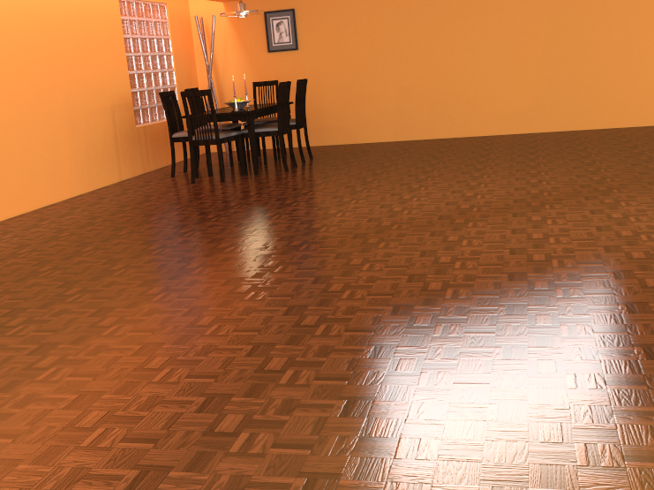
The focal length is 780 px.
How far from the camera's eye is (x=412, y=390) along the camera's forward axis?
7.34 feet

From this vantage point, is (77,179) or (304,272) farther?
(77,179)

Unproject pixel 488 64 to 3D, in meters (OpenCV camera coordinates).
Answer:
(1.75, -1.95, 8.44)

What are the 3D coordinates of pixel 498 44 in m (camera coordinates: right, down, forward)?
(1.84, -2.16, 8.36)

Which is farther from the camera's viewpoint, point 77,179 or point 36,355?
point 77,179

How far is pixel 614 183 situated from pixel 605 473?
3.76m

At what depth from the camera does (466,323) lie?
9.00ft

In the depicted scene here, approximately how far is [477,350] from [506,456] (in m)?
0.68

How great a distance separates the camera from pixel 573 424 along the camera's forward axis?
1.96 m

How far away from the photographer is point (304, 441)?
2.00 meters

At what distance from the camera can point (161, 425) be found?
2.16 metres

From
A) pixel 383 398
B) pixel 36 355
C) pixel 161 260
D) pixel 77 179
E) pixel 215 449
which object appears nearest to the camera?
pixel 215 449

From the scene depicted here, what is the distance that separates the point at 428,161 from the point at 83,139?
3.05 metres

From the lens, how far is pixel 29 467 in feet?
6.54

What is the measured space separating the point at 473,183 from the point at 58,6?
377cm

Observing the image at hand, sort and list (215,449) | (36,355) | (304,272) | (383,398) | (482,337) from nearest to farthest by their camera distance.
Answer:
(215,449)
(383,398)
(482,337)
(36,355)
(304,272)

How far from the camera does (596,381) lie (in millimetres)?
2183

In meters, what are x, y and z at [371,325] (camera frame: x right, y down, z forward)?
(0.16, 0.29, 2.81)

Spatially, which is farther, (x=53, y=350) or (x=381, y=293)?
(x=381, y=293)

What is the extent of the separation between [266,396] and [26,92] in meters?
4.69

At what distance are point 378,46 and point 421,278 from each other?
5831 mm

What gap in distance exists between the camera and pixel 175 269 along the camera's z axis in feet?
12.7

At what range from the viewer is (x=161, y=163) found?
8.32m
